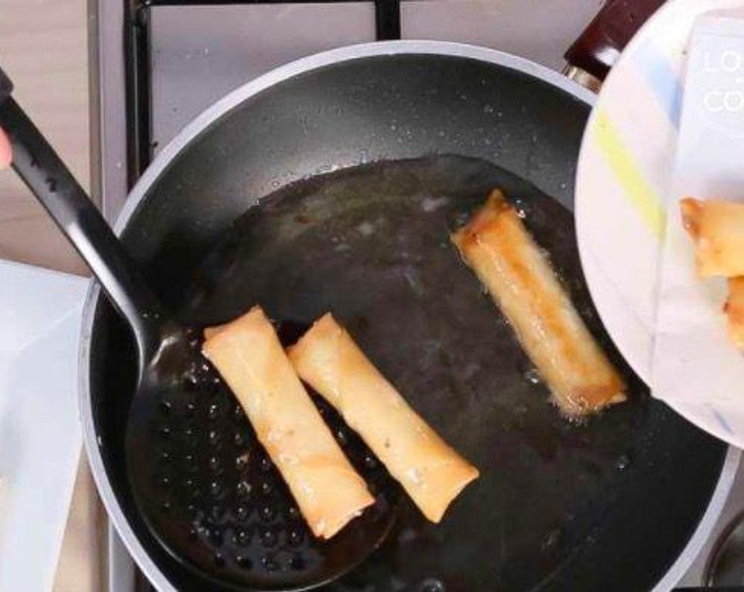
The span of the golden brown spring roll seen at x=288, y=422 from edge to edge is 2.6 cm.
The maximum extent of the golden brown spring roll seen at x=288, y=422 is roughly 9.2 cm.
